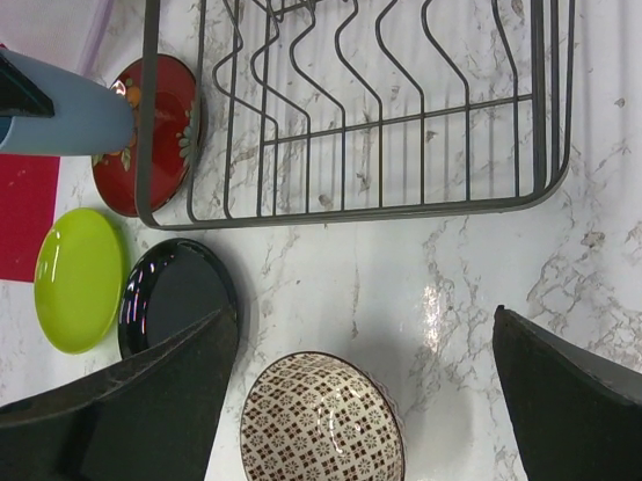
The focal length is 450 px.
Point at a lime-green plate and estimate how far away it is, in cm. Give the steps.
Position in the image: (78, 282)
Endpoints: (79, 209), (79, 352)
Span in the image = 352 - 209 = 143 px
Real span ≈ 15.0 cm
Distance = focal length × real span / span in the image = 450 × 15.0 / 143 = 47.2 cm
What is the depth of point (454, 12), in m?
0.319
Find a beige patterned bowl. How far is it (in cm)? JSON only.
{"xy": [322, 447], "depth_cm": 25.7}
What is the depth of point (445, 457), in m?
0.297
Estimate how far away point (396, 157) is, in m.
0.330
